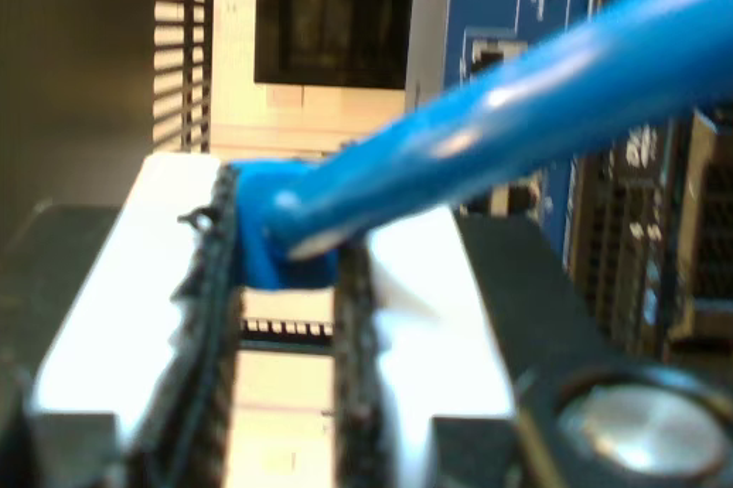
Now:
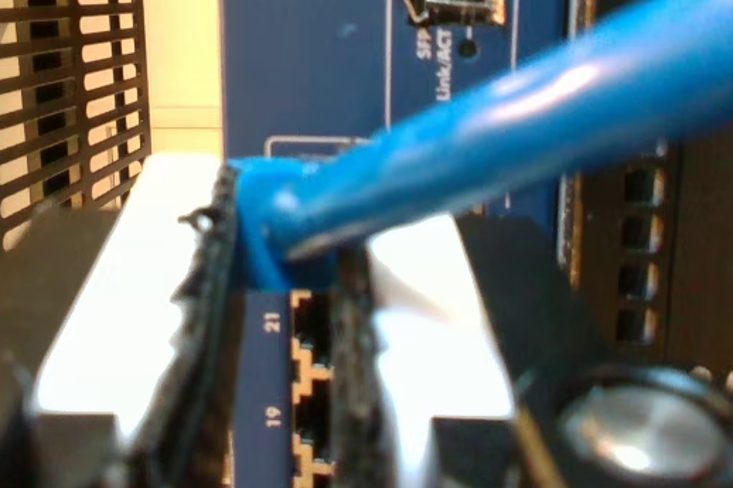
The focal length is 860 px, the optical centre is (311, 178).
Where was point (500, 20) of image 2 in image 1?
out of view
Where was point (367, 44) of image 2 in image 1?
out of view
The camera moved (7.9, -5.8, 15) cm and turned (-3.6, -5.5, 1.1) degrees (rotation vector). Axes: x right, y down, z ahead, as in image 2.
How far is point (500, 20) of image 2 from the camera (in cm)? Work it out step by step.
Same point in image 1: out of view, so can't triangulate
Estimated depth ~ 10.6 cm
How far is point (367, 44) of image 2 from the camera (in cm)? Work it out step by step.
Same point in image 1: out of view, so can't triangulate
Estimated depth ~ 10.9 cm
